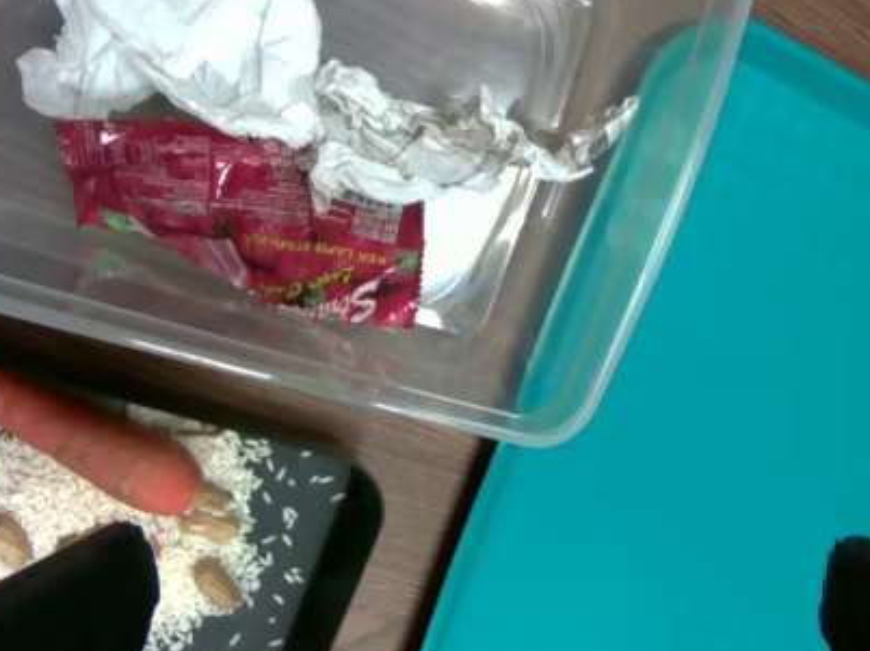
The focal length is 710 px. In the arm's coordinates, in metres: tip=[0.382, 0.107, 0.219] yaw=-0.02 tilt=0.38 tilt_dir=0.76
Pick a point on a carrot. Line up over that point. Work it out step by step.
Carrot: at (135, 463)
Spot straight below the gripper: (357, 315)
Error right in the picture ≈ -0.084 m
Error up in the picture ≈ -0.058 m
Picture right, in the arm's axes = (cos(yaw), sin(yaw)) = (cos(-0.02), sin(-0.02)) = (1.000, -0.020)
Picture up, in the arm's axes = (-sin(yaw), cos(yaw)) = (0.020, 1.000)
Move = error right · picture right + error up · picture up = -0.084 · (1.000, -0.020) + (-0.058) · (0.020, 1.000) = (-0.085, -0.056) m
New position = tip + move = (0.382, 0.107) + (-0.085, -0.056) = (0.297, 0.051) m
Length of the move = √((-0.085)² + (-0.056)²) = 0.102 m
Lined up to begin with (within 0.02 m)? 0.102 ≥ 0.02, so no
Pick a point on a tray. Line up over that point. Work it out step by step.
Tray: at (866, 288)
Spot straight below the gripper: (357, 315)
Error right in the picture ≈ 0.276 m
Error up in the picture ≈ -0.004 m
Picture right, in the arm's axes = (cos(yaw), sin(yaw)) = (cos(-0.02), sin(-0.02)) = (1.000, -0.020)
Picture up, in the arm's axes = (-sin(yaw), cos(yaw)) = (0.020, 1.000)
Move = error right · picture right + error up · picture up = 0.276 · (1.000, -0.020) + (-0.004) · (0.020, 1.000) = (0.276, -0.010) m
New position = tip + move = (0.382, 0.107) + (0.276, -0.010) = (0.658, 0.097) m
Length of the move = √(0.276² + (-0.010)²) = 0.276 m
Lined up to begin with (within 0.02 m)? 0.276 ≥ 0.02, so no
